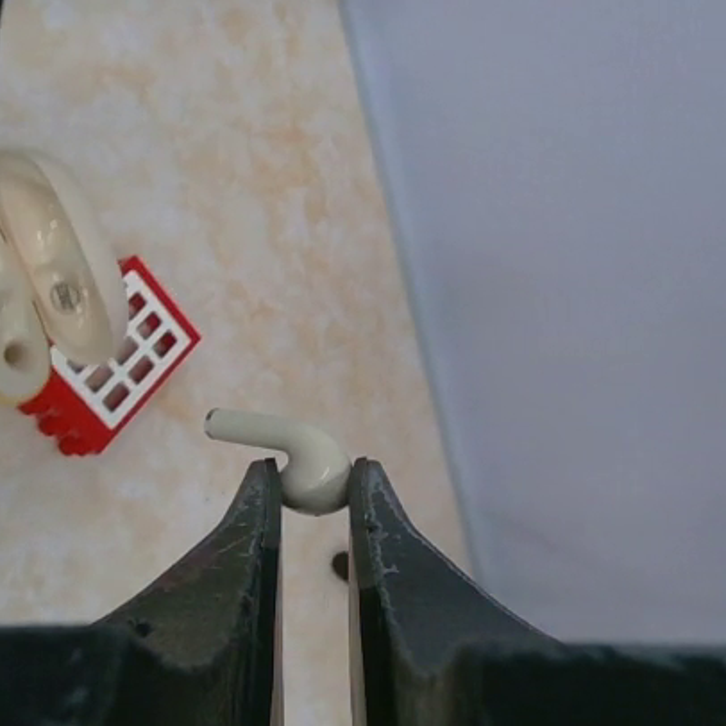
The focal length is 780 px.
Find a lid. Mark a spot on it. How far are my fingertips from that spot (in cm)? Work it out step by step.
Where the fingertips would meet: pixel (323, 477), depth ≈ 14.9 cm
Lid: pixel (34, 195), depth ≈ 16.8 cm
Ahead = object depth - fingertip depth = 16.8 - 14.9 = 1.9 cm
Right of the fingertips ≈ -6.3 cm
Down from the fingertips ≈ -5.8 cm
Distance = √(ahead² + right² + down²) = √(1.9² + (-6.3)² + (-5.8)²) = 8.8 cm
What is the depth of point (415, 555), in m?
0.097
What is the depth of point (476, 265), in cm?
64.3
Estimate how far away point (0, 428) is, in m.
0.407
